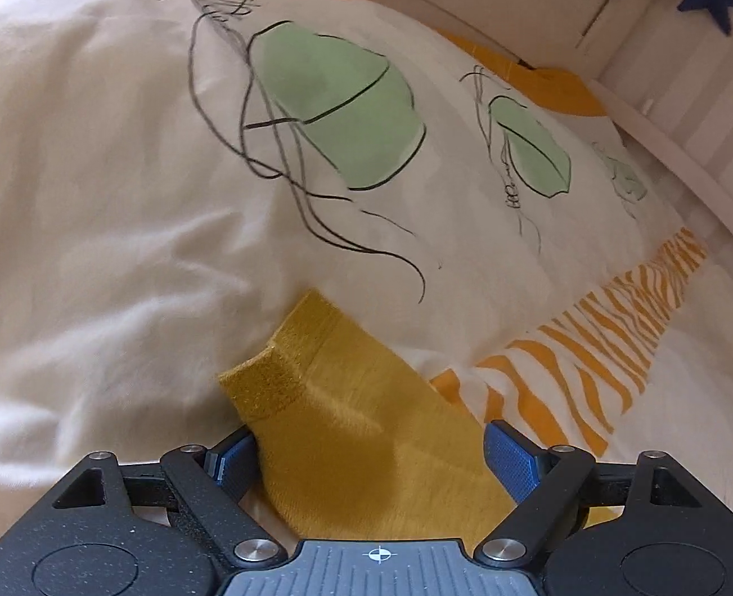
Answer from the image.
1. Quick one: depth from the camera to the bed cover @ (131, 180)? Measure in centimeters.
About 11.1cm
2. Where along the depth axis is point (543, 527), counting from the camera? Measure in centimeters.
About 6.2cm
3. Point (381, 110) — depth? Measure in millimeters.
About 207mm
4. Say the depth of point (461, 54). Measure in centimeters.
About 33.8cm
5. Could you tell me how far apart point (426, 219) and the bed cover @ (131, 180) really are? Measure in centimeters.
About 14.3cm
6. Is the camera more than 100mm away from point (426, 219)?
Yep
